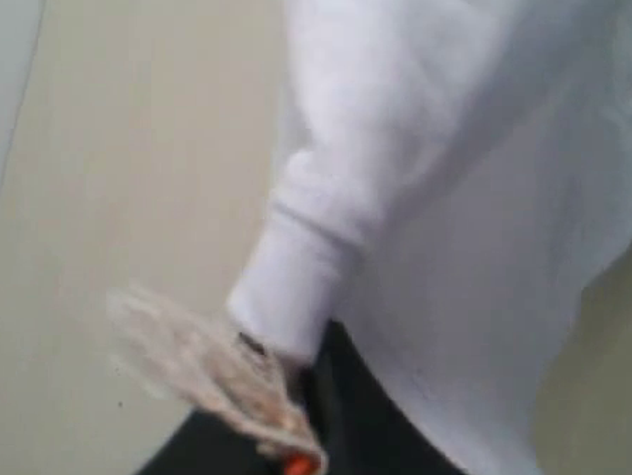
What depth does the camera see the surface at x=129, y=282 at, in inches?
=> About 23.1 inches
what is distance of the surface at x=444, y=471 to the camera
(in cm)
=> About 7.6 centimetres
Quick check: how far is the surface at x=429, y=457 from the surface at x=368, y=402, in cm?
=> About 1.3 centimetres
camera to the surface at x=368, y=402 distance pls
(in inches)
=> About 3.5 inches
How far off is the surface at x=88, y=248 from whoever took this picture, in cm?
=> About 60.8 centimetres
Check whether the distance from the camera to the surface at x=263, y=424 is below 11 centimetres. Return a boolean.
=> True
